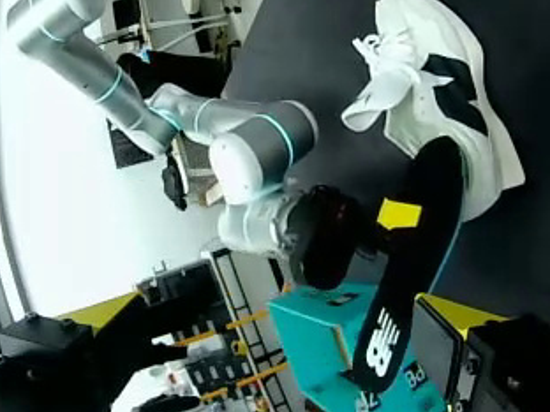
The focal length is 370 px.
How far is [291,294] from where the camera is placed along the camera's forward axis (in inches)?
35.92

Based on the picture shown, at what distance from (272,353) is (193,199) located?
1696 millimetres

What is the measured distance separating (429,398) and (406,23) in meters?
0.637

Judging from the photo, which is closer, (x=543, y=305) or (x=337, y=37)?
(x=543, y=305)

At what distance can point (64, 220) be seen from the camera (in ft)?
9.862

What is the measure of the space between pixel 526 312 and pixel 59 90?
12.682 feet

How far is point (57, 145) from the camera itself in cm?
305.5

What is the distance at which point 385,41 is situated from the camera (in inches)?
14.95

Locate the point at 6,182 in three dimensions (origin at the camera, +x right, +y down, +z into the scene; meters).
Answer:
(-2.532, -0.141, 2.844)

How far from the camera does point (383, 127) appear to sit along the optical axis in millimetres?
559

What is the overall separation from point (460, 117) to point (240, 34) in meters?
2.992

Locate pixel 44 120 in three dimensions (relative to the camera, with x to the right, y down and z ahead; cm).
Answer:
(-222.8, -75.8, 303.0)

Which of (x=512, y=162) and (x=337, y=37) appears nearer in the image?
(x=512, y=162)

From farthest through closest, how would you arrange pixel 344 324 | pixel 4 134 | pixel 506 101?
pixel 4 134
pixel 344 324
pixel 506 101

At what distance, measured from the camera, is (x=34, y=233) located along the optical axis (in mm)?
2892

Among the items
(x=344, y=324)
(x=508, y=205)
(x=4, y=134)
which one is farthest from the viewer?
(x=4, y=134)

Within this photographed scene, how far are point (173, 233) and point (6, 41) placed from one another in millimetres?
2796

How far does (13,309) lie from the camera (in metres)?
2.508

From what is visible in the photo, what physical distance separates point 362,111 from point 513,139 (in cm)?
18.4

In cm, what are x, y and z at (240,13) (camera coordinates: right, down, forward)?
(-29.2, -158.6, 277.6)

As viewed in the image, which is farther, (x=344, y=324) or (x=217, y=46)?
(x=217, y=46)

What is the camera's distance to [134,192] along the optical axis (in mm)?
3239

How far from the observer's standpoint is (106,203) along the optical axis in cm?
315.0
